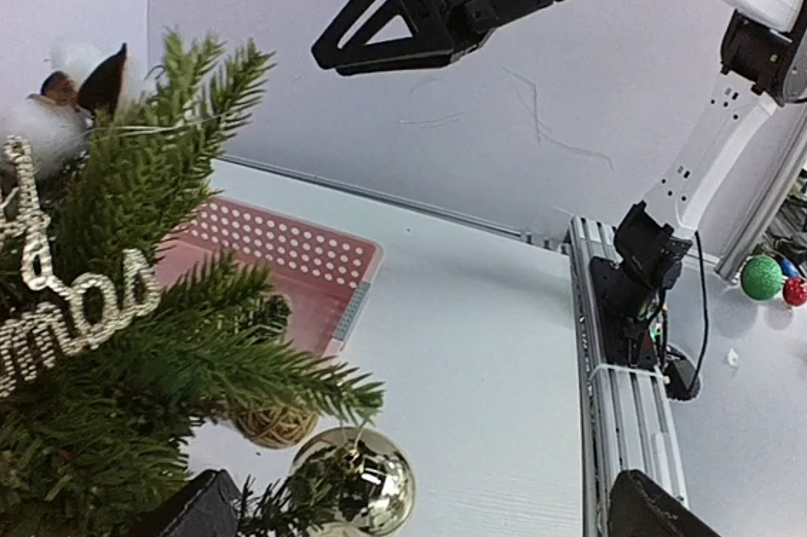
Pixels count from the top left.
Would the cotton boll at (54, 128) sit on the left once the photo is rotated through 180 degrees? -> no
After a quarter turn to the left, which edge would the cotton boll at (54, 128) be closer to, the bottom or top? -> bottom
